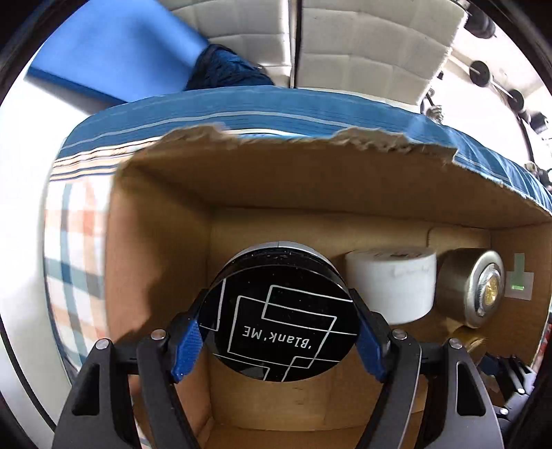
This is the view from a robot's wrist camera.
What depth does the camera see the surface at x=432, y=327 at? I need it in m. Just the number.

0.156

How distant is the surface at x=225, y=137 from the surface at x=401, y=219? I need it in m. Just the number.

0.159

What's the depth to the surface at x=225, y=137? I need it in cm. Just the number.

6.2

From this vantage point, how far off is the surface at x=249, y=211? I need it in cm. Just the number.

16.3

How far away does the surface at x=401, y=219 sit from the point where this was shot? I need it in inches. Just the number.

6.3

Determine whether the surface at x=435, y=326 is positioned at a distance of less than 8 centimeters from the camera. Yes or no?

No

